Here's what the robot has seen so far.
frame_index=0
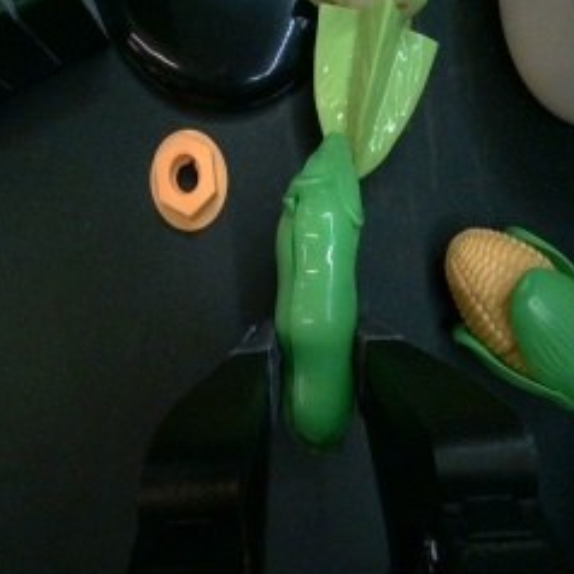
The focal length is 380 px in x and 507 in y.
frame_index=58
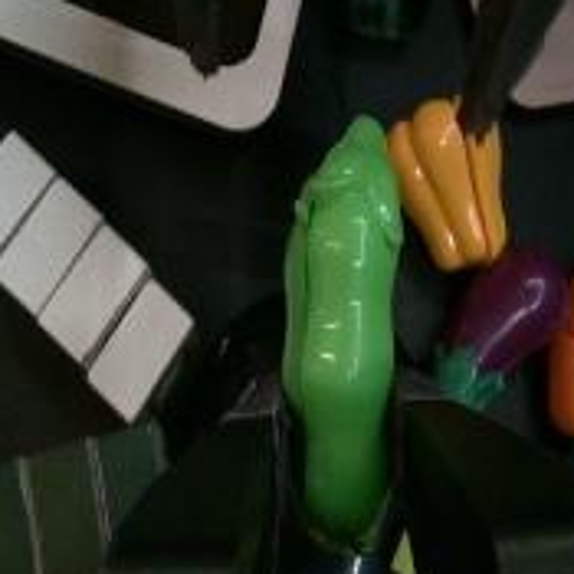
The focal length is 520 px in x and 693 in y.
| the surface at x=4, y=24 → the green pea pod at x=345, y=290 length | 189 mm |
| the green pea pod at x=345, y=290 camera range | 114 mm |
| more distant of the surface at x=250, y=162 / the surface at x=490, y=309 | The surface at x=250, y=162 |
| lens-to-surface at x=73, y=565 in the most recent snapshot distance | 175 mm |
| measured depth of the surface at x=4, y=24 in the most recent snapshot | 223 mm |
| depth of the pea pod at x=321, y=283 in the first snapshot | 116 mm |
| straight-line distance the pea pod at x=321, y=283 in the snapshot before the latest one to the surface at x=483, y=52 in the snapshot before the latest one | 136 mm |
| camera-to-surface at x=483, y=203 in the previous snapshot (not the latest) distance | 178 mm |
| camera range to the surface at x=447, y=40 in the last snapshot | 289 mm |
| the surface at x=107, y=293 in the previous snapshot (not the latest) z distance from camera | 166 mm |
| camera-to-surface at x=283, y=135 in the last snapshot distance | 261 mm |
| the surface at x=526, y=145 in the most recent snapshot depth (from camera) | 279 mm |
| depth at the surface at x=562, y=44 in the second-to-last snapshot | 148 mm |
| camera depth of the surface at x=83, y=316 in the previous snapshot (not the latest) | 165 mm |
